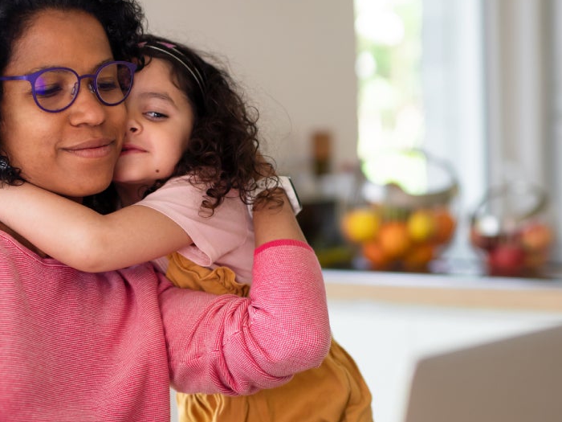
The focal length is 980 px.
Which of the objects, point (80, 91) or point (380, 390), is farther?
point (380, 390)

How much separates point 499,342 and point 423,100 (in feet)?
12.1

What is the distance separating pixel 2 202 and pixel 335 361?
53 centimetres

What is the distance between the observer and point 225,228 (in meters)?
1.34

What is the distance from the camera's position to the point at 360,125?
3.49 meters

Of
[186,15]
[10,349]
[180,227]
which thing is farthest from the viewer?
[186,15]

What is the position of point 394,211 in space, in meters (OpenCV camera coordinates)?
(0.32, 0.00, 2.80)

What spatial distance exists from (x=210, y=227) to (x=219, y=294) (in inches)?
3.9

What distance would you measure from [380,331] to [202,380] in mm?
1426

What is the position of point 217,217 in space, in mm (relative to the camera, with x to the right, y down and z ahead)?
(-87, 9, 1333)

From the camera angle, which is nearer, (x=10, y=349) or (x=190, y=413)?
(x=10, y=349)

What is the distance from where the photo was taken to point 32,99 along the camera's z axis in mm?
1133

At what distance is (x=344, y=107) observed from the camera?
3.20 m

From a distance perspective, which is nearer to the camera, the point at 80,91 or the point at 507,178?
the point at 80,91

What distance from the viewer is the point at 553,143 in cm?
457

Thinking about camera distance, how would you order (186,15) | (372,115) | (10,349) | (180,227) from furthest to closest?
(372,115) > (186,15) > (180,227) > (10,349)

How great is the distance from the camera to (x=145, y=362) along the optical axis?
121 centimetres

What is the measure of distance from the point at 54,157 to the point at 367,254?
5.78 feet

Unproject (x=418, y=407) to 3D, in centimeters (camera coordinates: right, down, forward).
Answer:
(8, 12, 60)

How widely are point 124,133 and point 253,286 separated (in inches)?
10.3

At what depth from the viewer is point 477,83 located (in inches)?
172

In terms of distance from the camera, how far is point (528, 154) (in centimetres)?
450

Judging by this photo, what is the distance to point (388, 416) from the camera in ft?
8.62
